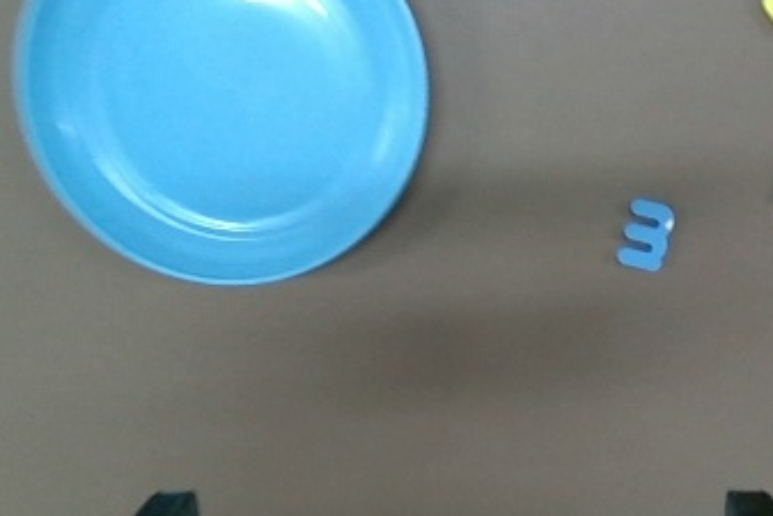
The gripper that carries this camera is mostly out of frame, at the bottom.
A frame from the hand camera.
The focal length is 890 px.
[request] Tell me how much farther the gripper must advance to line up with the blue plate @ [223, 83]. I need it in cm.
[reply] roughly 29.5 centimetres
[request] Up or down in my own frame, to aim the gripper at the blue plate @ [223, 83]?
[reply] up
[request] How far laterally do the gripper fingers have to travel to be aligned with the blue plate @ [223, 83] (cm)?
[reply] left by 14.1 centimetres
